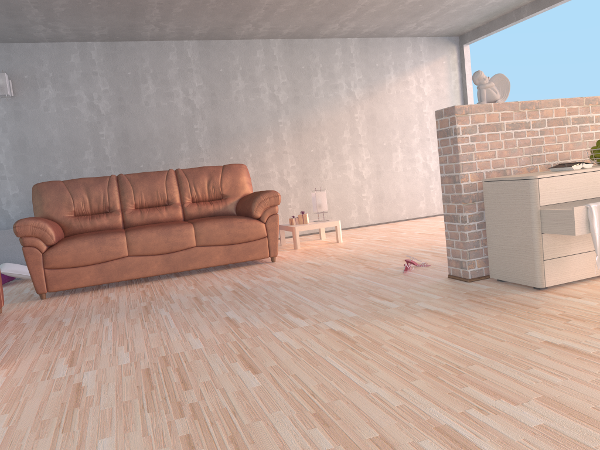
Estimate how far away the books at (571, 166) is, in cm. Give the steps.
Opposite edges: (549, 168), (594, 164)
Real size ≈ 25.7 cm
Size in pixels = √((594 − 549)² + (168 − 164)²) = 45 px
Focal length ≈ 520 px
Distance from the camera = focal length × real size ÷ size in pixels = 520 × 25.7 ÷ 45 = 297.0 cm
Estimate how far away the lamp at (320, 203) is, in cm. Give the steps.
Opposite edges: (320, 189), (323, 220)
Real size ≈ 34.9 cm
Size in pixels = √((323 − 320)² + (220 − 189)²) = 31 px
Distance from the camera = focal length × real size ÷ size in pixels = 520 × 34.9 ÷ 31 = 585.4 cm
